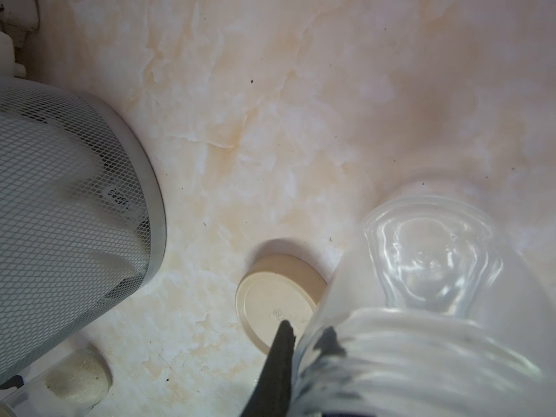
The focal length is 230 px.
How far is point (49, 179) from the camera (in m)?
0.162
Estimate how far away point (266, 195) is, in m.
0.186
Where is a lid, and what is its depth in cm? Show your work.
Pixel: (282, 287)
Endpoints: (239, 284), (309, 320)
Apparent span = √((309 − 239)² + (320 − 284)²) = 79 px
Actual span ≈ 6.2 cm
Distance = focal length × actual span ÷ apparent span = 230 × 6.2 ÷ 79 = 18.1 cm
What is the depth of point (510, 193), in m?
0.128
